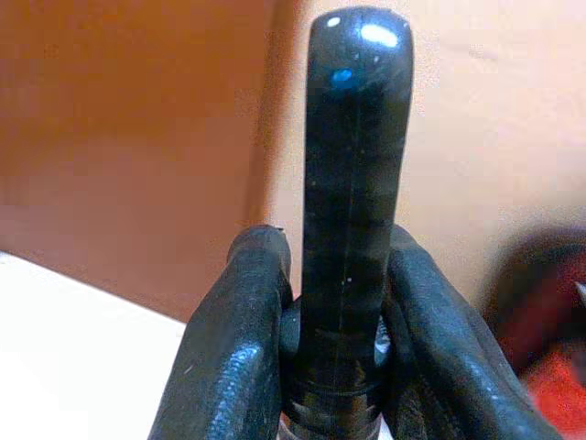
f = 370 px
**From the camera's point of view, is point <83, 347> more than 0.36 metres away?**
Yes

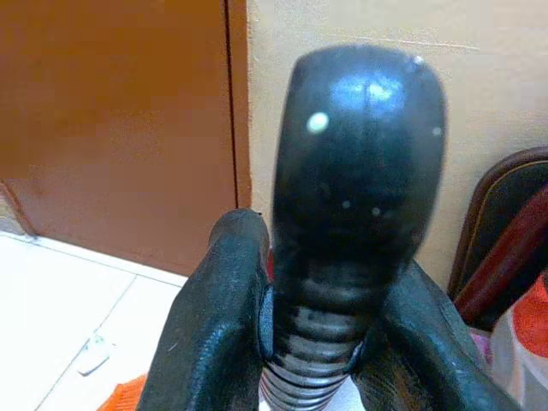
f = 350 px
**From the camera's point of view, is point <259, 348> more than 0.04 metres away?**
Yes

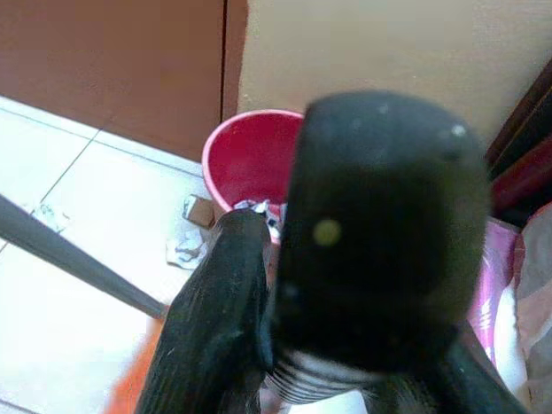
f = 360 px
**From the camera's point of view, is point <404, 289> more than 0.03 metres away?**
Yes

